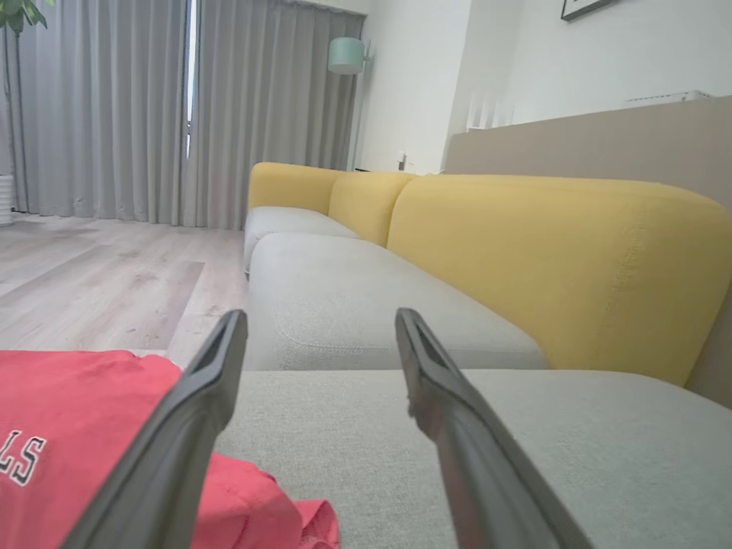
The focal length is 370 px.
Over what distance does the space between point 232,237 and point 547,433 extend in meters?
3.108

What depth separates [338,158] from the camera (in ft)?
12.075

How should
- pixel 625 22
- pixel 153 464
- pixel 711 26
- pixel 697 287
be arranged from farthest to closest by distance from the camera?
1. pixel 625 22
2. pixel 711 26
3. pixel 697 287
4. pixel 153 464

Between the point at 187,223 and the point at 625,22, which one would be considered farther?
the point at 187,223

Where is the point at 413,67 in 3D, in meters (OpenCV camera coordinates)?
(0.285, -1.272, 2.378)

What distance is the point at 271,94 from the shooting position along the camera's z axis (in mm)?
3353

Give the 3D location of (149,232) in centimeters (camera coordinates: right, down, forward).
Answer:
(-176.3, -35.1, 285.6)

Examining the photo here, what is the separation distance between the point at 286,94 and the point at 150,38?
121.2 cm

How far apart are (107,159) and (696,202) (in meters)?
3.806

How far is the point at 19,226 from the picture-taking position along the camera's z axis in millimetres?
2396

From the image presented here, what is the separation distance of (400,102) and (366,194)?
885 mm

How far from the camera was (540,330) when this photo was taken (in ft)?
2.830

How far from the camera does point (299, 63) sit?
3.371m

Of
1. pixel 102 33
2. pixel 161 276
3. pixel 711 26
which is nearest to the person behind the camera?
pixel 711 26

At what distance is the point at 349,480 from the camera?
0.275 meters

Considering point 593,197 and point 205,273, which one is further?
point 205,273

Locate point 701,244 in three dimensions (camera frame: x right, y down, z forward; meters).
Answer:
(0.619, -0.055, 0.747)

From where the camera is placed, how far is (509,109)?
6.354ft

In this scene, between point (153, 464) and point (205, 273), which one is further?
point (205, 273)

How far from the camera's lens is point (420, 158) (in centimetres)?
221.9

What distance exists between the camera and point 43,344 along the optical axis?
1.032 m

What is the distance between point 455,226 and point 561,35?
1091 millimetres
